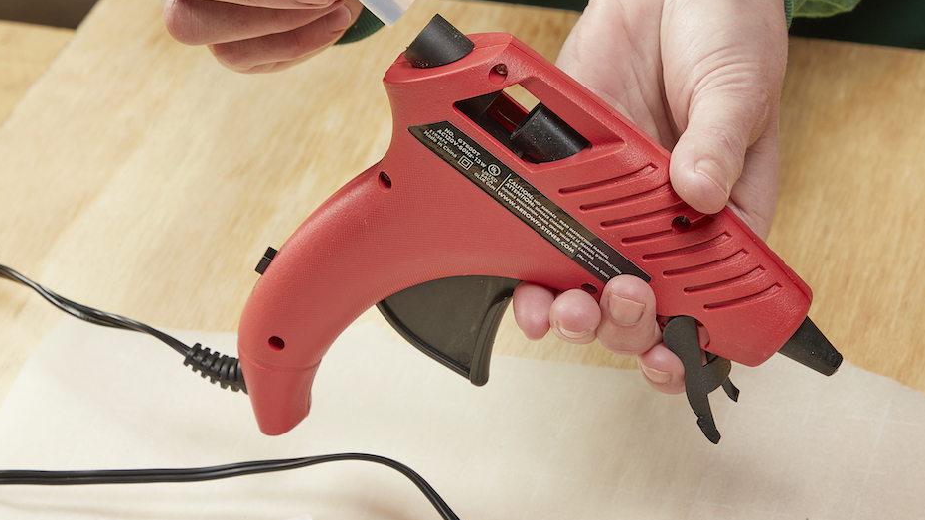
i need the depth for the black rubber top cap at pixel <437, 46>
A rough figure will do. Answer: approx. 38 centimetres
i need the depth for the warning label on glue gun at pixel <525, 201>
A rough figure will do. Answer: approx. 39 centimetres
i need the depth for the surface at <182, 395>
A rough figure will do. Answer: approx. 48 centimetres
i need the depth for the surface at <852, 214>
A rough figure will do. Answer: approx. 52 centimetres
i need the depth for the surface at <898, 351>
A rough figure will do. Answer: approx. 48 centimetres
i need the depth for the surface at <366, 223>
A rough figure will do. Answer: approx. 41 centimetres
